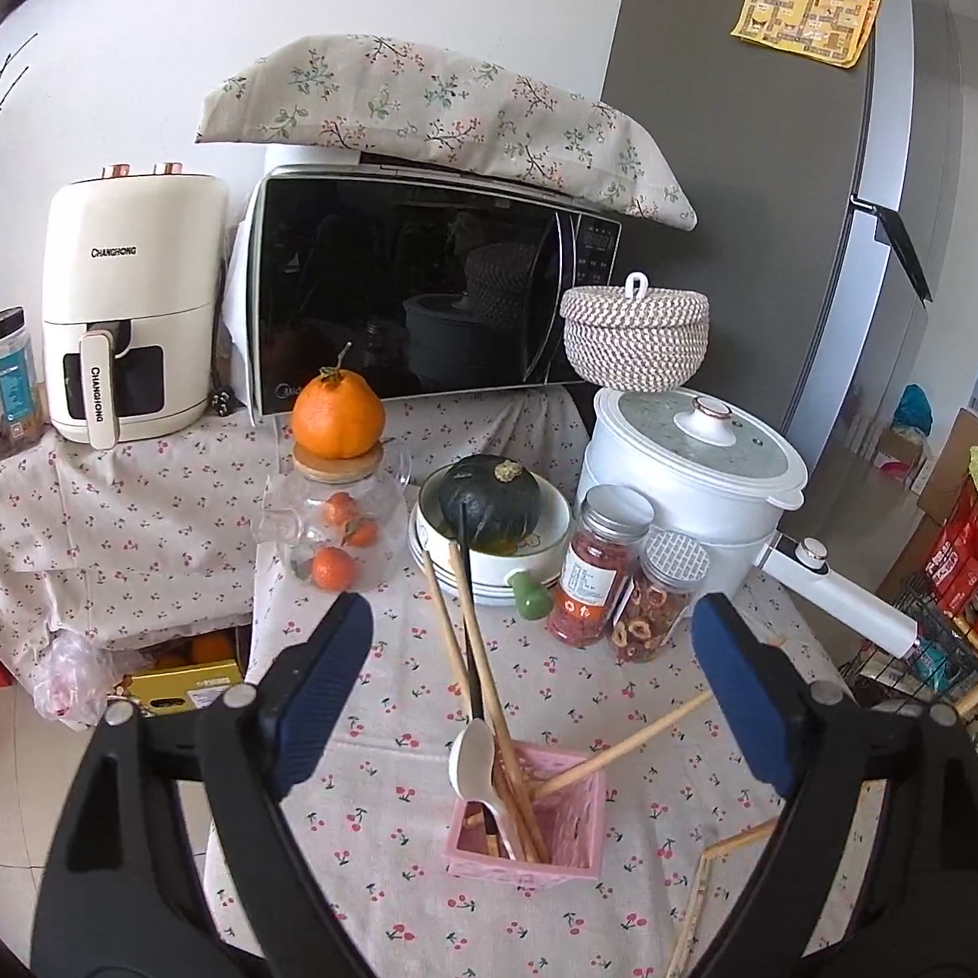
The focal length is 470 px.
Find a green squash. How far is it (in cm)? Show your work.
Pixel: (502, 496)
Edge pixels: (447, 473), (532, 531)
Size in pixels = sqrt((532 - 447)^2 + (531 - 473)^2) = 103 px
Real size: about 9.6 cm
Depth = focal length * real size / size in pixels = 470 * 9.6 / 103 = 43.8 cm
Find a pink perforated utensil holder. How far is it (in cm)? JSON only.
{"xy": [573, 814], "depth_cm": 22.3}
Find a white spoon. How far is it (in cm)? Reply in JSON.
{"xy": [473, 752], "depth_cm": 18.5}
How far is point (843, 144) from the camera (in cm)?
40.5
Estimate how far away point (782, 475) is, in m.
0.392
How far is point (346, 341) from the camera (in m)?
0.437
